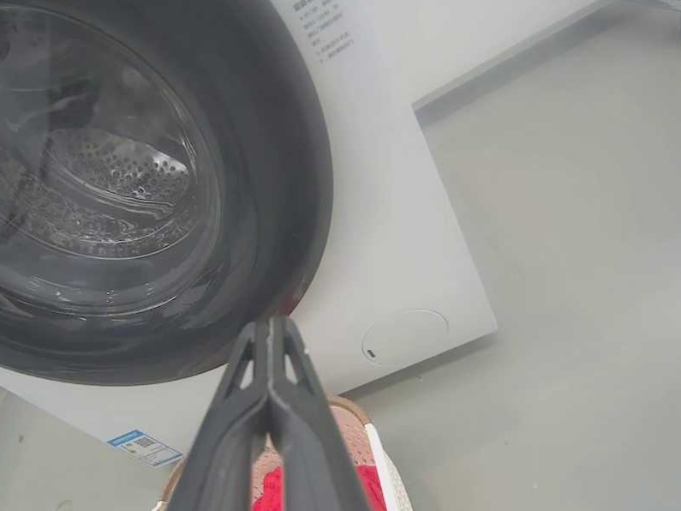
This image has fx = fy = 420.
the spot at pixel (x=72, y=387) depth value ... 19.6 inches
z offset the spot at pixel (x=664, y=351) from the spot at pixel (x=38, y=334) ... 2.5 inches
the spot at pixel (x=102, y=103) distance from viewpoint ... 14.4 inches
